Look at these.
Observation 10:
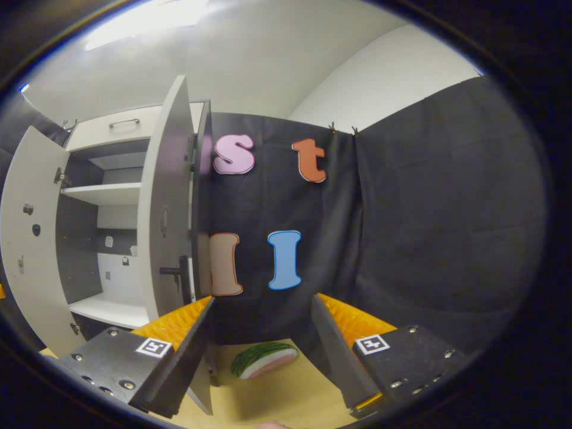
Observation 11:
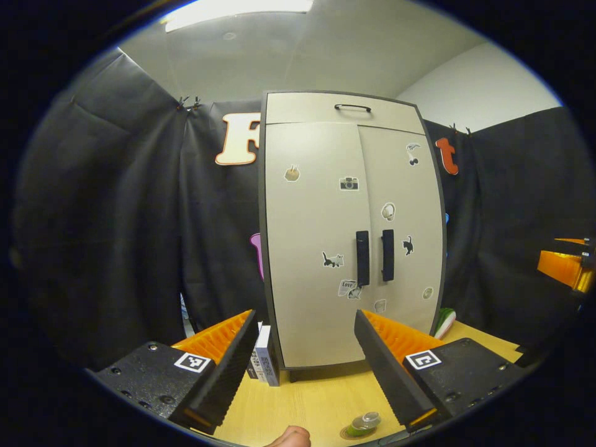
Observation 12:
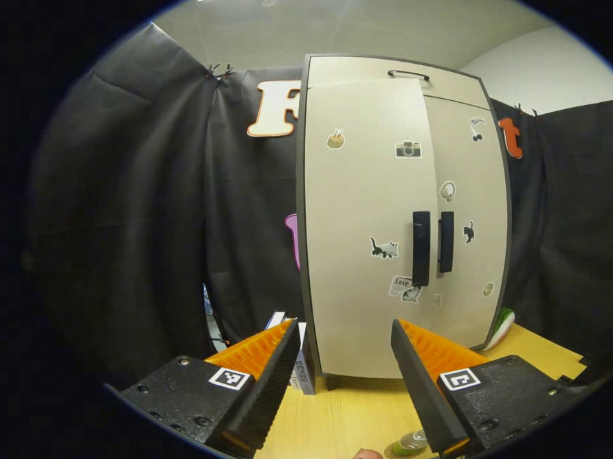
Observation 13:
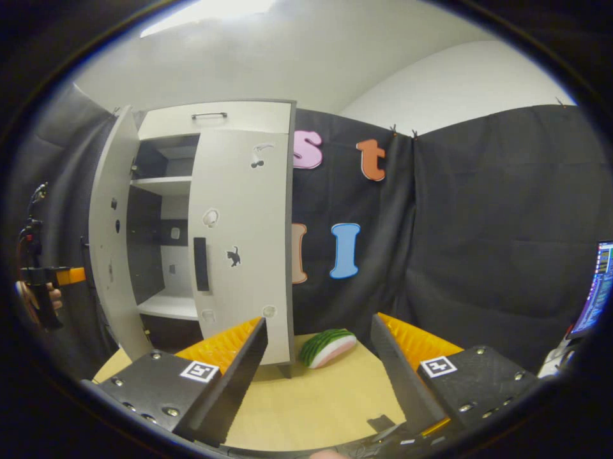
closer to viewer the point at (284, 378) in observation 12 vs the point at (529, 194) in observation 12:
The point at (284, 378) in observation 12.
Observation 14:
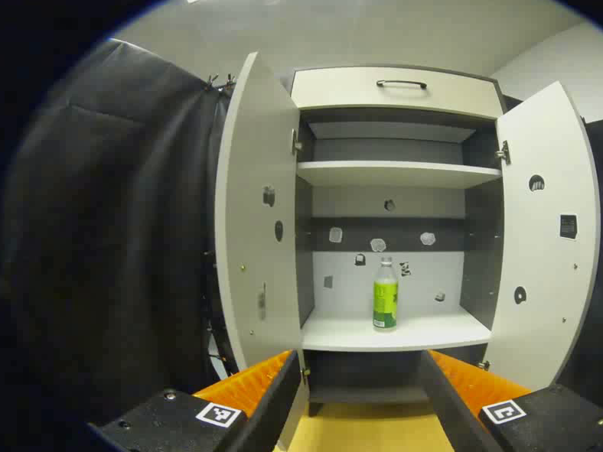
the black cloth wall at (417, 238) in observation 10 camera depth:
751 millimetres.
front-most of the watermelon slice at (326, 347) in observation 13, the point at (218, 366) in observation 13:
The point at (218, 366) in observation 13.
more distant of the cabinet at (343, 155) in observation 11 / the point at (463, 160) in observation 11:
The point at (463, 160) in observation 11.
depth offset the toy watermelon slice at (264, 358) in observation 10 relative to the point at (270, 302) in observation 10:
-297 millimetres.
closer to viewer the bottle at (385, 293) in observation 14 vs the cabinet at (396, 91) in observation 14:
The cabinet.
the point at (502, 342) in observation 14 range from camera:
321 millimetres.
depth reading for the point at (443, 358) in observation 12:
77 millimetres.
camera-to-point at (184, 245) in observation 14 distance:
763 millimetres.
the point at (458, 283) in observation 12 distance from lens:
382 millimetres.
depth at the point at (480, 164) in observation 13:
737 millimetres.
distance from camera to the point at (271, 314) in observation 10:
838 millimetres.
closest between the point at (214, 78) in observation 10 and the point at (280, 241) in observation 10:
The point at (280, 241) in observation 10.
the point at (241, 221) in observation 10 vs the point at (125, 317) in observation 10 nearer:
The point at (125, 317) in observation 10.
